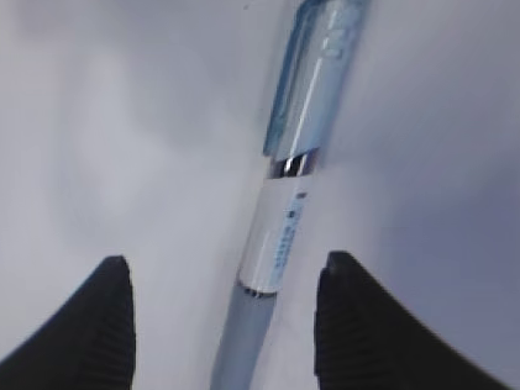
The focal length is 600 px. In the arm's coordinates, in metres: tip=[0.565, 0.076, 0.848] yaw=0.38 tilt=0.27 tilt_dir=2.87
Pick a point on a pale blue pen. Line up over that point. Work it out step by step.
Pale blue pen: pixel (288, 205)
Going straight down, the gripper lands at: (253, 191)
Offset right in the image ≈ 0.010 m
Offset up in the image ≈ -0.002 m
Image right, in the arm's axes = (cos(yaw), sin(yaw)) = (cos(0.38), sin(0.38)) = (0.929, 0.371)
Image up, in the arm's axes = (-sin(yaw), cos(yaw)) = (-0.371, 0.929)
Move = offset right × image right + offset up × image up = 0.010 × (0.929, 0.371) + (-0.002) × (-0.371, 0.929) = (0.010, 0.002) m
New position = tip + move = (0.565, 0.076) + (0.010, 0.002) = (0.575, 0.078) m
Length of the move = √(0.010² + 0.002²) = 0.010 m
Lined up before moving (within 0.02 m)? 0.010 < 0.02, so yes
